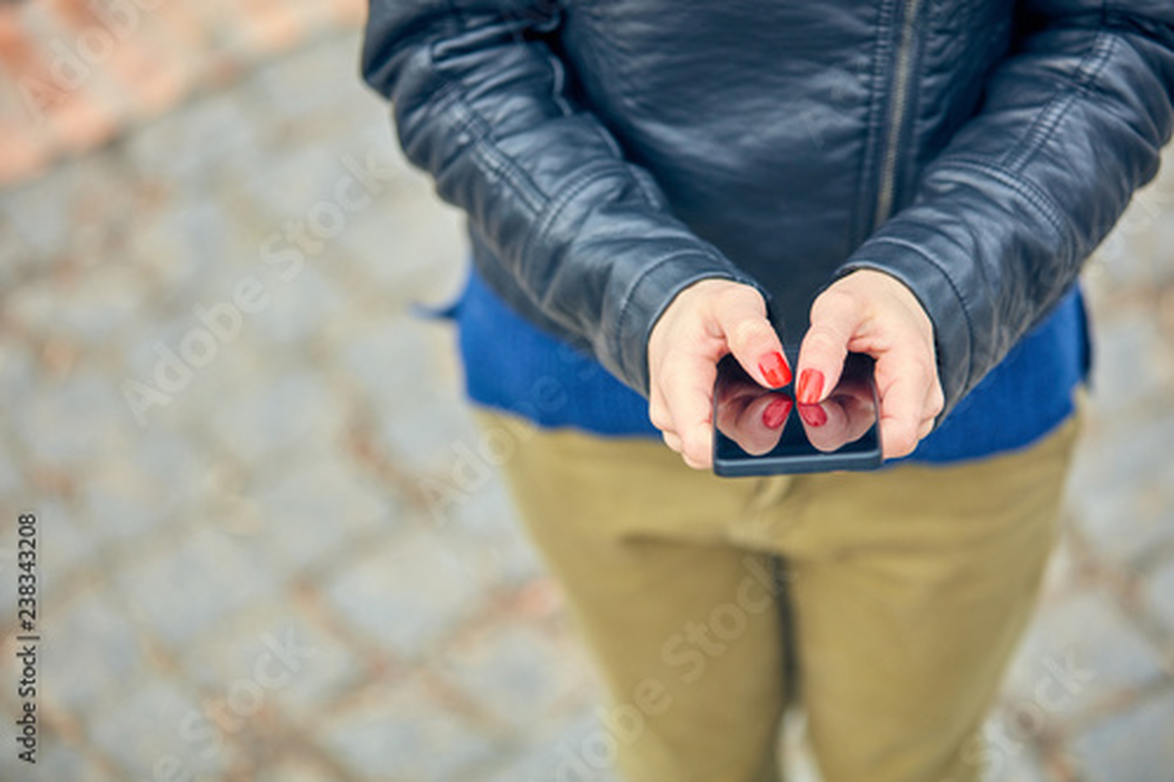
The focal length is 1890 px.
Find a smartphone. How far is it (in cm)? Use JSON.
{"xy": [794, 423], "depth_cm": 85.8}
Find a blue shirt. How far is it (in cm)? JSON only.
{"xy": [623, 414], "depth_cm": 101.4}
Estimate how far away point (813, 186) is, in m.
0.946
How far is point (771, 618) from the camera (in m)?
1.132
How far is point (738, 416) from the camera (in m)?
0.854
